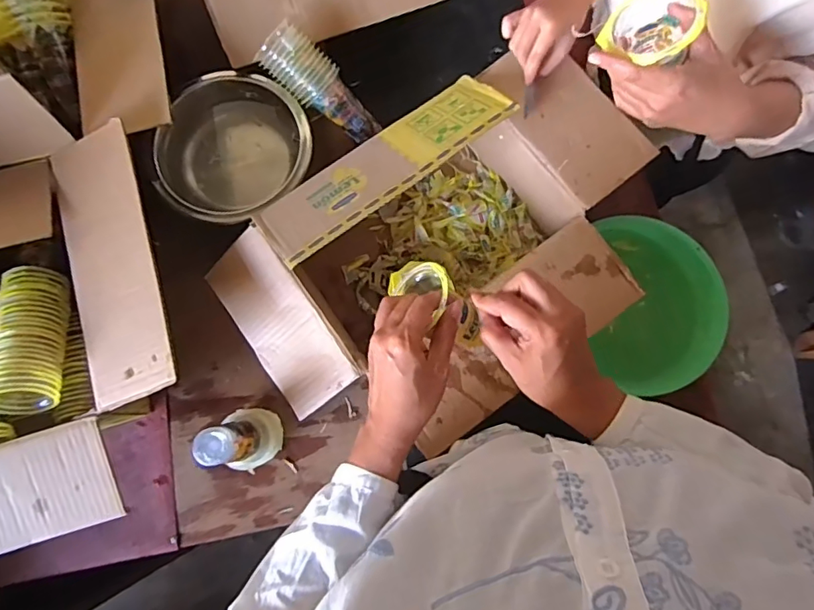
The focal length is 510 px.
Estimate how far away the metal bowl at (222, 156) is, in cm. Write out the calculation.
Endpoints: (153, 146), (313, 146)
Physical size ≈ 23.6 cm
Size in pixels = 313 - 153 = 160 px
Distance from the camera = focal length × physical size / size in pixels = 510 × 23.6 / 160 = 75.2 cm
